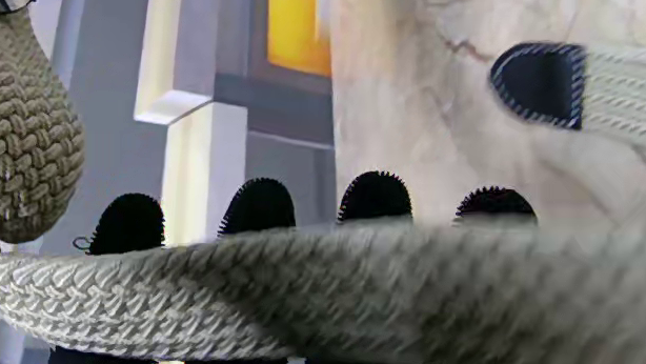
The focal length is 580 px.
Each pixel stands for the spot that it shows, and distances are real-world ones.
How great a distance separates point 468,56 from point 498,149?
60 millimetres

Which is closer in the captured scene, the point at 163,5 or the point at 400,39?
the point at 400,39

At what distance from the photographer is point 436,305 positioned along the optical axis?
0.294 ft

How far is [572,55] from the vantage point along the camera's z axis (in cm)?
22.9

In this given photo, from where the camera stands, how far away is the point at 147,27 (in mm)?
485

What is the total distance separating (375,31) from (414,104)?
10.1 centimetres

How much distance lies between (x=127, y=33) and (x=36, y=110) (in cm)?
37.1

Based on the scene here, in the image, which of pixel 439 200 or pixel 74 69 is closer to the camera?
pixel 439 200

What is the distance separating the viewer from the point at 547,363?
91 millimetres

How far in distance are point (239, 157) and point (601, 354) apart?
1.365ft

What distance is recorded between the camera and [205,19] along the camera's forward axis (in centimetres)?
51.3

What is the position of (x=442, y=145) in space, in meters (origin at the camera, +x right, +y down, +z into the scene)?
(0.066, -0.022, 0.350)

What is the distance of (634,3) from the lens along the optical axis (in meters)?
0.223

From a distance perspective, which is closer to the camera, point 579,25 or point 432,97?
point 579,25

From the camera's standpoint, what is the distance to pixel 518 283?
0.088 meters

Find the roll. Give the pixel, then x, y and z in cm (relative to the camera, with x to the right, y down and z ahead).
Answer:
[9, 130], at (-7.7, -1.2, 12.9)

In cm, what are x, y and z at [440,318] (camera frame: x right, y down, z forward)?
(1.6, 1.9, 9.0)

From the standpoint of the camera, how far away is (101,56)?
459 millimetres
